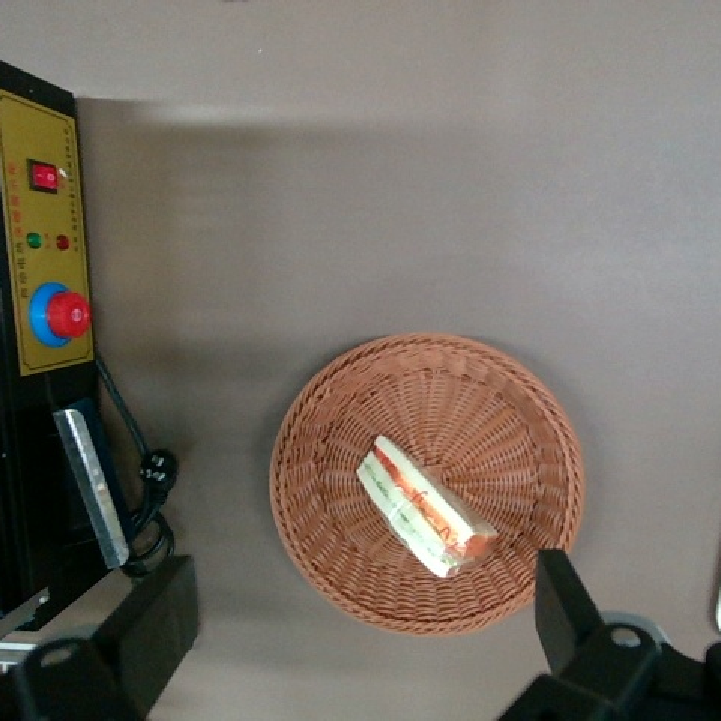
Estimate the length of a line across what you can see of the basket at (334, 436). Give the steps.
Real size ≈ 29.1 cm
Edge pixels: (333, 603), (517, 362)
Apparent size = √((517 - 333)² + (603 - 362)²) = 303 px
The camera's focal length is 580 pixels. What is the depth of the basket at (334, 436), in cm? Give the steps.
Distance from the camera = focal length × real size / apparent size = 580 × 29.1 / 303 = 55.7 cm
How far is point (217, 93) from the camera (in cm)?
55.0
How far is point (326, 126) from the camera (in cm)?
54.8
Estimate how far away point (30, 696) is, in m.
0.09
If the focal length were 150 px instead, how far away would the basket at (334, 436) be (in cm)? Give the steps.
Distance from the camera = focal length × real size / apparent size = 150 × 29.1 / 303 = 14.4 cm
